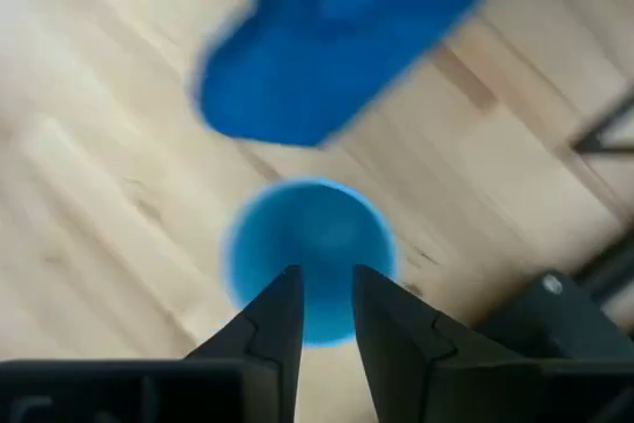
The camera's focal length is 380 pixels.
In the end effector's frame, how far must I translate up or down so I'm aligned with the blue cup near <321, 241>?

down: 5.3 cm

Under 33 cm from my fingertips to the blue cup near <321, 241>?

yes

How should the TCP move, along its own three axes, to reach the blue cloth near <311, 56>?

left: 0.2 cm / up: 6.5 cm / forward: 17.1 cm

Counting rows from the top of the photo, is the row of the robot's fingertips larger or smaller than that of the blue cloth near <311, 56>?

larger

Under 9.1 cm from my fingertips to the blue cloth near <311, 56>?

no

